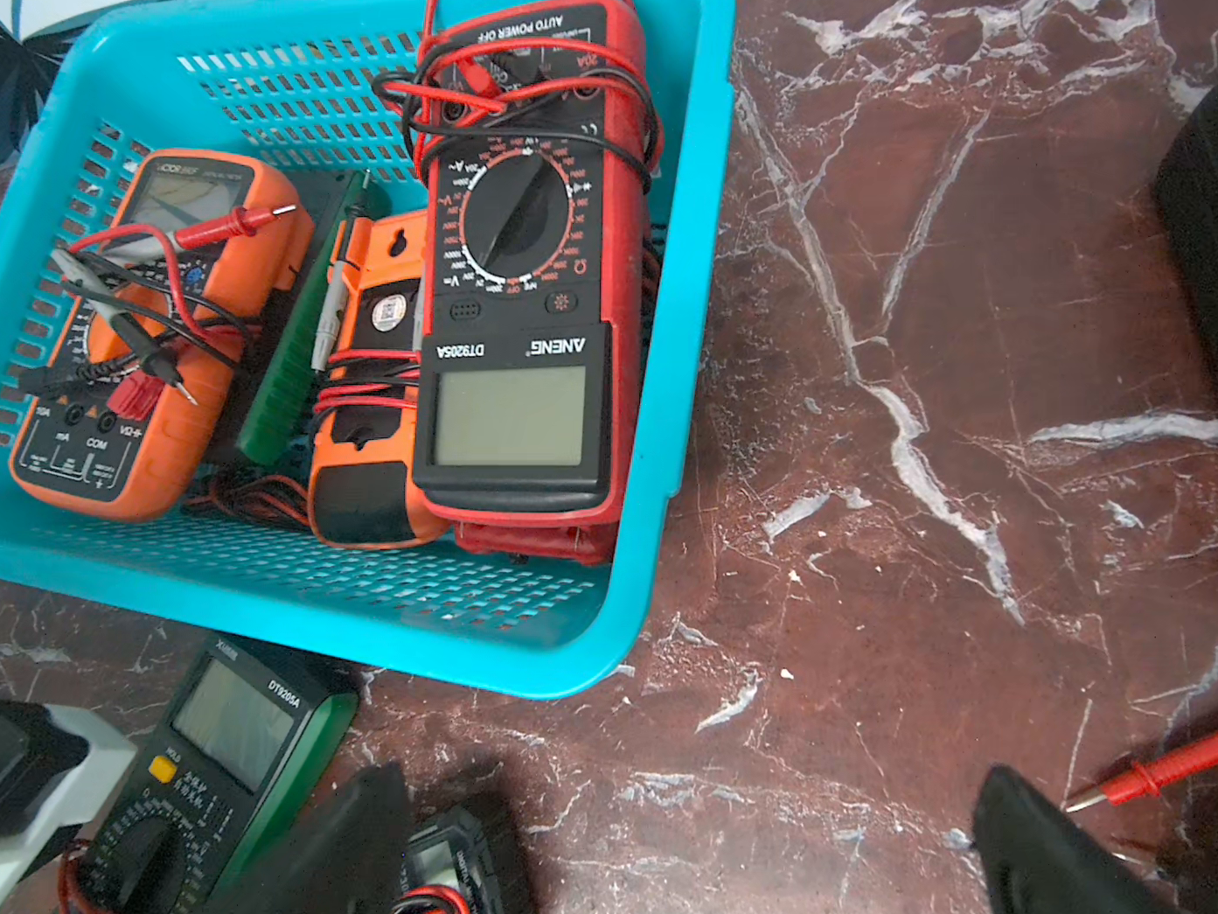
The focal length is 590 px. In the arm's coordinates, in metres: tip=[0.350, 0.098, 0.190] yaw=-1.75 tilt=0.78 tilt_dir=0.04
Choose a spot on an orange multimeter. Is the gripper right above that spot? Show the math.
Orange multimeter: pixel (156, 333)
Going straight down, the gripper lands at: (769, 705)
Offset right in the picture ≈ -0.270 m
Offset up in the picture ≈ 0.150 m
Picture right, in the arm's axes = (cos(yaw), sin(yaw)) = (cos(-1.75), sin(-1.75)) = (-0.178, -0.984)
Picture up, in the arm's axes = (-sin(yaw), cos(yaw)) = (0.984, -0.178)
Move = offset right × picture right + offset up × picture up = -0.270 × (-0.178, -0.984) + 0.150 × (0.984, -0.178) = (0.196, 0.239) m
Goal = tip + move = (0.350, 0.098) + (0.196, 0.239) = (0.546, 0.337) m
Length of the move = √(0.196² + 0.239²) = 0.309 m
Lined up (within 0.02 m)? 0.309 ≥ 0.02, so no
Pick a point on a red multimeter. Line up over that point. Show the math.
Red multimeter: pixel (527, 261)
Going straight down, the gripper lands at: (769, 705)
Offset right in the picture ≈ -0.076 m
Offset up in the picture ≈ 0.151 m
Picture right, in the arm's axes = (cos(yaw), sin(yaw)) = (cos(-1.75), sin(-1.75)) = (-0.178, -0.984)
Picture up, in the arm's axes = (-sin(yaw), cos(yaw)) = (0.984, -0.178)
Move = offset right × picture right + offset up × picture up = -0.076 × (-0.178, -0.984) + 0.151 × (0.984, -0.178) = (0.162, 0.048) m
Goal = tip + move = (0.350, 0.098) + (0.162, 0.048) = (0.512, 0.146) m
Length of the move = √(0.162² + 0.048²) = 0.169 m
Lined up before the move (within 0.02 m)? 0.169 ≥ 0.02, so no
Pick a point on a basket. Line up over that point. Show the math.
Basket: pixel (687, 289)
Going straight down, the gripper lands at: (769, 705)
Offset right in the picture ≈ -0.014 m
Offset up in the picture ≈ 0.128 m
Picture right, in the arm's axes = (cos(yaw), sin(yaw)) = (cos(-1.75), sin(-1.75)) = (-0.178, -0.984)
Picture up, in the arm's axes = (-sin(yaw), cos(yaw)) = (0.984, -0.178)
Move = offset right × picture right + offset up × picture up = -0.014 × (-0.178, -0.984) + 0.128 × (0.984, -0.178) = (0.128, -0.009) m
Goal = tip + move = (0.350, 0.098) + (0.128, -0.009) = (0.478, 0.089) m
Length of the move = √(0.128² + (-0.009)²) = 0.128 m
Lined up before the move (within 0.02 m)? 0.128 ≥ 0.02, so no
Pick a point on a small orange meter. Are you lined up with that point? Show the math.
Small orange meter: pixel (370, 379)
Going straight down, the gripper lands at: (769, 705)
Offset right in the picture ≈ -0.181 m
Offset up in the picture ≈ 0.136 m
Picture right, in the arm's axes = (cos(yaw), sin(yaw)) = (cos(-1.75), sin(-1.75)) = (-0.178, -0.984)
Picture up, in the arm's axes = (-sin(yaw), cos(yaw)) = (0.984, -0.178)
Move = offset right × picture right + offset up × picture up = -0.181 × (-0.178, -0.984) + 0.136 × (0.984, -0.178) = (0.166, 0.154) m
Goal = tip + move = (0.350, 0.098) + (0.166, 0.154) = (0.516, 0.252) m
Length of the move = √(0.166² + 0.154²) = 0.226 m
Lined up (within 0.02 m)? 0.226 ≥ 0.02, so no
